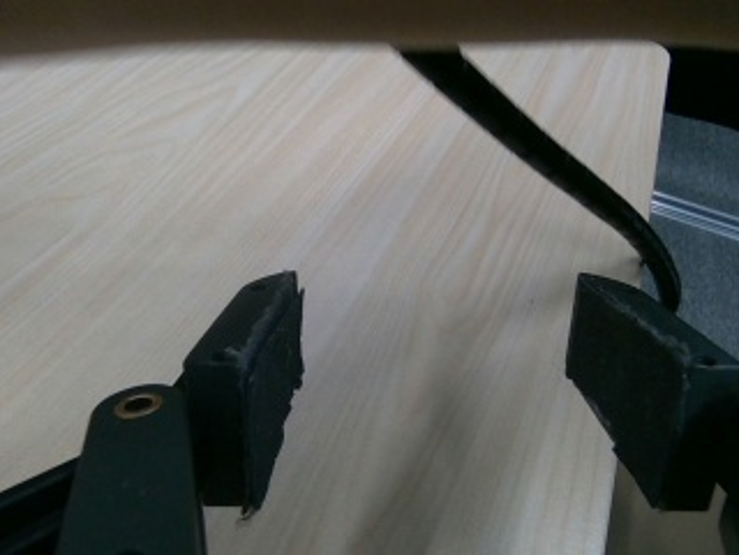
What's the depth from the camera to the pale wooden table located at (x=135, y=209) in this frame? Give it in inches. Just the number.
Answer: 9
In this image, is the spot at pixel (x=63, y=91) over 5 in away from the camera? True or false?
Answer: True.
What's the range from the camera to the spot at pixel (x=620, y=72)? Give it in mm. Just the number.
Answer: 329
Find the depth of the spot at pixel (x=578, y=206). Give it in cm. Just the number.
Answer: 24
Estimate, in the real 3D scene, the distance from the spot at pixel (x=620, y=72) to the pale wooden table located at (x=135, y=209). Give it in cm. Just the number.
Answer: 31
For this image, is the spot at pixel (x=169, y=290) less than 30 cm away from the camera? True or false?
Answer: True.
